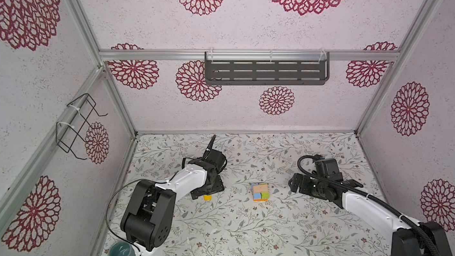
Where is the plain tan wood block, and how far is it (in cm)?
(262, 188), 96.9 cm
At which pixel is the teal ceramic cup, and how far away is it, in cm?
(120, 253), 83.9 cm
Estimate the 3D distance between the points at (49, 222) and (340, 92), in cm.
122.6
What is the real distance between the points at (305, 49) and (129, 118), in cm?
88.3
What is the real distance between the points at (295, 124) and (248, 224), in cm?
60.8
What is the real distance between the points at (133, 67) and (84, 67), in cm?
18.1
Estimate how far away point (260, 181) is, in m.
1.052
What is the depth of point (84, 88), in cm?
87.3
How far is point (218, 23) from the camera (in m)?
0.874
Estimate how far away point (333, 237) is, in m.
0.891
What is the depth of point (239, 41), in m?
0.924
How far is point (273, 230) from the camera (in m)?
0.912
